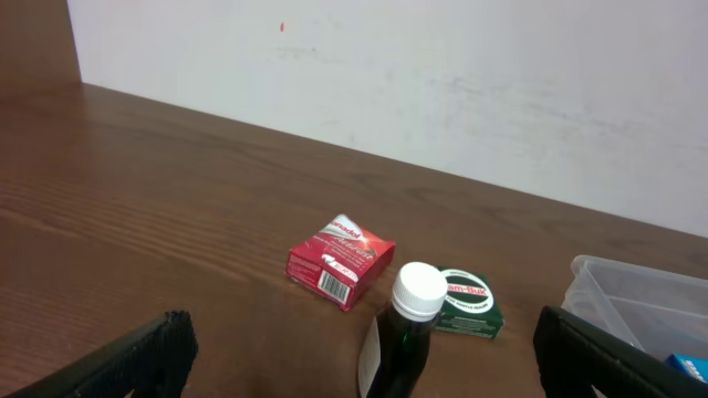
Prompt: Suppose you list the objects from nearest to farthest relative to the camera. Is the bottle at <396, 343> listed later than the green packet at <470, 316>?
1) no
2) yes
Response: 1

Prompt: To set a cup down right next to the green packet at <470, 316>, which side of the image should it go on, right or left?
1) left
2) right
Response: 2

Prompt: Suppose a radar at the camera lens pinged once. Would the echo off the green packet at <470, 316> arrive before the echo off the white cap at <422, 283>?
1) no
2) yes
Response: 1

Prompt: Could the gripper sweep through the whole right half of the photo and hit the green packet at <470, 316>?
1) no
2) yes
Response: 2

